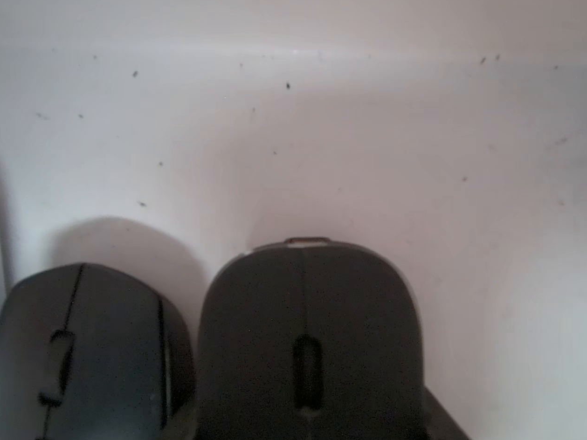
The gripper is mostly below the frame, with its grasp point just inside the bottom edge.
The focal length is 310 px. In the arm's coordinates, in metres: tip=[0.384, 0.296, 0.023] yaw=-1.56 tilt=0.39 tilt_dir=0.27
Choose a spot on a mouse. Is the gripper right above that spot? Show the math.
Mouse: pixel (312, 434)
Spot straight below the gripper: (306, 415)
Gap right in the image ≈ 0.004 m
Gap up in the image ≈ 0.013 m (measured parallel to the ground, though from here the point appears below the landing spot)
Image right, in the arm's axes = (cos(yaw), sin(yaw)) = (cos(-1.56), sin(-1.56)) = (0.011, -1.000)
Image up, in the arm's axes = (-sin(yaw), cos(yaw)) = (1.000, 0.011)
Move = gap right × image right + gap up × image up = 0.004 × (0.011, -1.000) + 0.013 × (1.000, 0.011) = (0.013, -0.004) m
Target = tip + move = (0.384, 0.296) + (0.013, -0.004) = (0.397, 0.292) m
Length of the move = √(0.013² + (-0.004)²) = 0.014 m
Lined up (within 0.02 m)? 0.014 < 0.02, so yes
